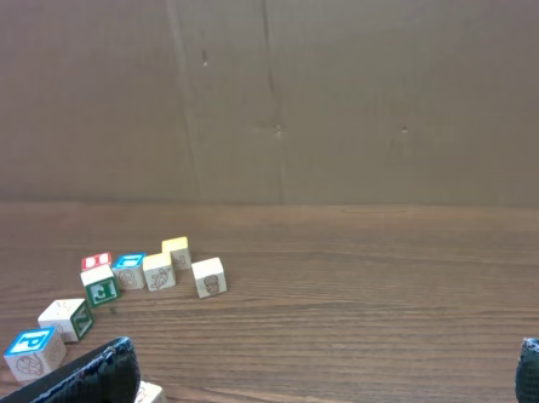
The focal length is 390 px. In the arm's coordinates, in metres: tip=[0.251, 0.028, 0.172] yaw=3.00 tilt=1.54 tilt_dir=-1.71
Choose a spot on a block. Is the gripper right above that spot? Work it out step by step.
Block: at (35, 351)
Spot straight below the gripper: below the picture
Gap right in the picture ≈ -0.253 m
Gap up in the picture ≈ 0.172 m
Picture right, in the arm's axes = (cos(yaw), sin(yaw)) = (cos(3.00), sin(3.00)) = (-0.990, 0.141)
Picture up, in the arm's axes = (-sin(yaw), cos(yaw)) = (-0.141, -0.990)
Move = gap right × picture right + gap up × picture up = -0.253 × (-0.990, 0.141) + 0.172 × (-0.141, -0.990) = (0.226, -0.206) m
New position = tip + move = (0.251, 0.028) + (0.226, -0.206) = (0.477, -0.178) m
Distance to move = √(0.226² + (-0.206)²) = 0.306 m
Lined up (within 0.02 m)? 0.306 ≥ 0.02, so no
